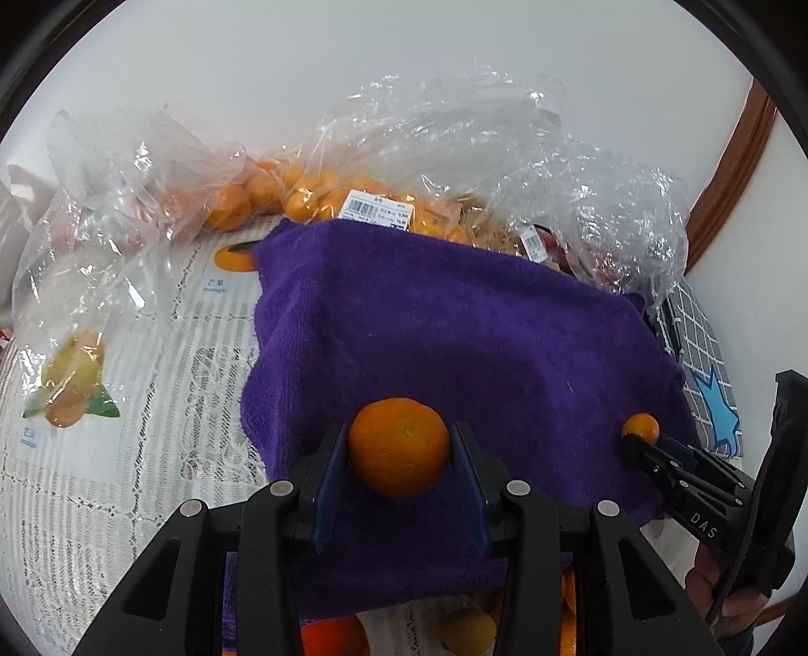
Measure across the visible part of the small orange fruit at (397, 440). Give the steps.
Actual span ≈ 3.8 cm
Endpoints: (390, 398), (408, 496)
Span in pixels = √((408 - 390)² + (496 - 398)²) = 100 px
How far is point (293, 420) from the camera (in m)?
0.11
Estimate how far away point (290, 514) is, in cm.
6.9
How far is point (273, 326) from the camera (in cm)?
15.3
